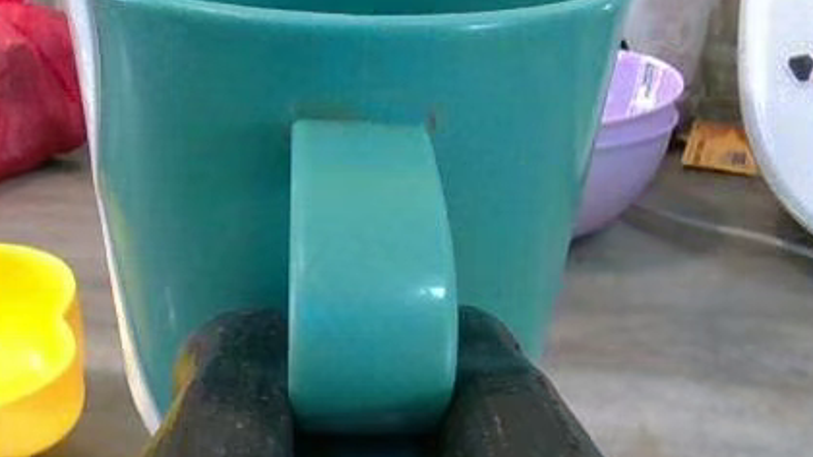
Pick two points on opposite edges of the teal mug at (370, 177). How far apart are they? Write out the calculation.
Physical span ≈ 7.1 cm
Opposite edges: (100, 157), (577, 194)
Span in the image = √((577 − 100)² + (194 − 157)²) = 478 px
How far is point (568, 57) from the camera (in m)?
0.098
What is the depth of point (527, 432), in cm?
6.8
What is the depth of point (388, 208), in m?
0.078
